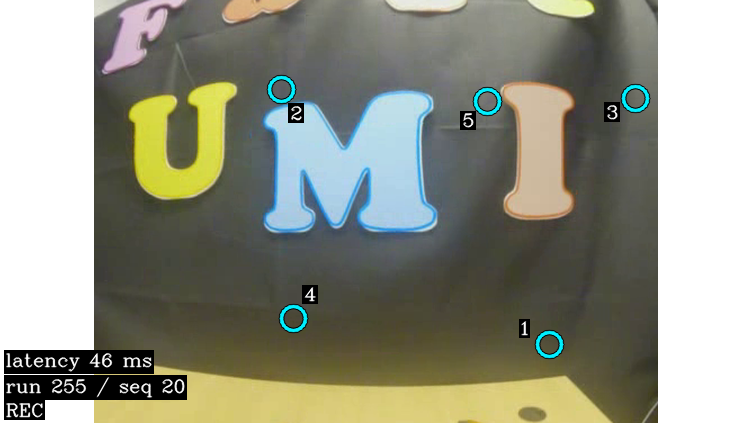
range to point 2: 73.8 centimetres
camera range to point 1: 68.2 centimetres
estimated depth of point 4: 72.5 centimetres
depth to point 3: 63.7 centimetres
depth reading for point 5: 70.3 centimetres
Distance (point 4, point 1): 56.9 centimetres
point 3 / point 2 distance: 78.9 centimetres
